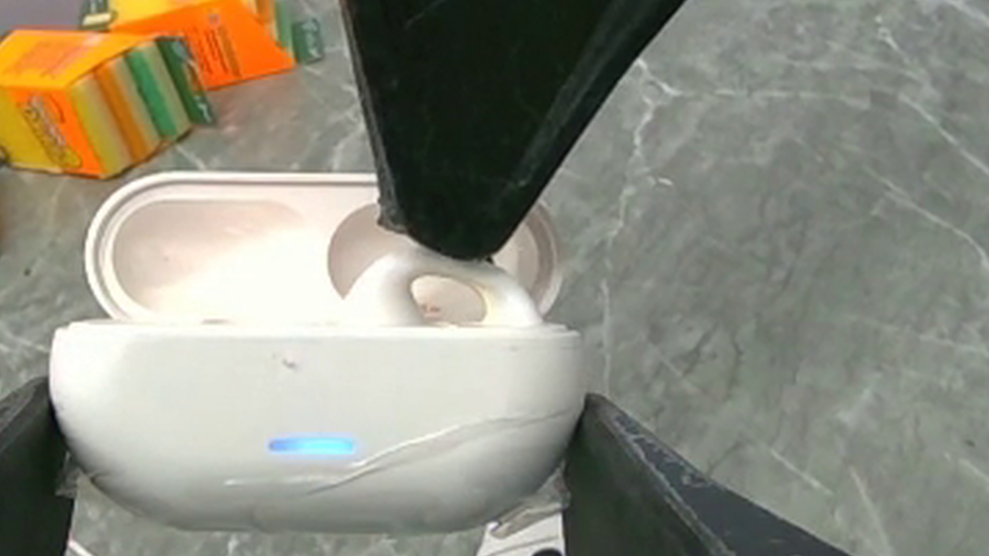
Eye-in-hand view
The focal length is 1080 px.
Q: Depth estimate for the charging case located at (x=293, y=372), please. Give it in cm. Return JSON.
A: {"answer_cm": 12.7}
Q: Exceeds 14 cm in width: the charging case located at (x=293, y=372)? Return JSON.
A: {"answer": false}
